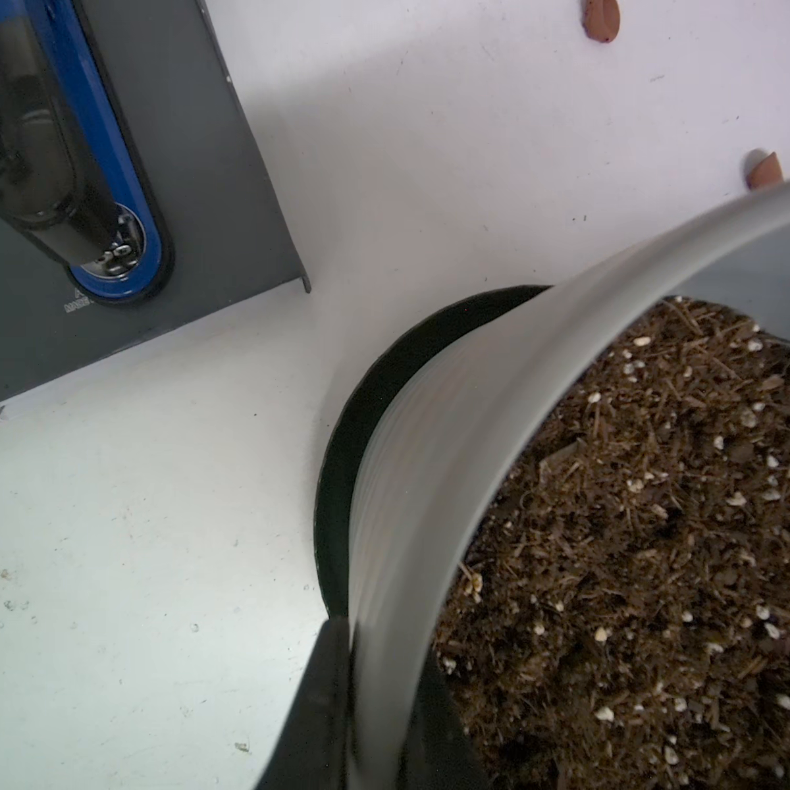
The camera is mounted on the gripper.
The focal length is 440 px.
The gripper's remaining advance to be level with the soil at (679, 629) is 4.5 centimeters.
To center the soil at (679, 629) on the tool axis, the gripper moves 11.2 centimeters right and 5.9 centimeters down.
